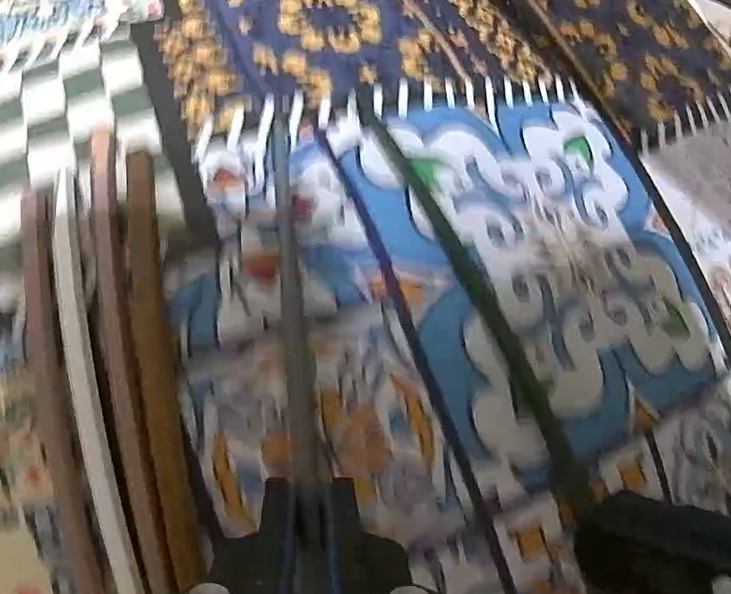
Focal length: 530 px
Which has the larger depth value, the surface at (549, 540) or the surface at (198, 574)? Use a full sentence. Looking at the surface at (549, 540) and the surface at (198, 574), the one further back is the surface at (549, 540).
Which has the larger depth value, the surface at (553, 40) or the surface at (11, 42)? Use a full sentence. Looking at the surface at (553, 40) and the surface at (11, 42), the one further back is the surface at (553, 40).
Quick one: depth of the surface at (88, 263)? (Unit: inches) Use a full sentence. The z-distance from the camera to the surface at (88, 263) is 5.1 inches.
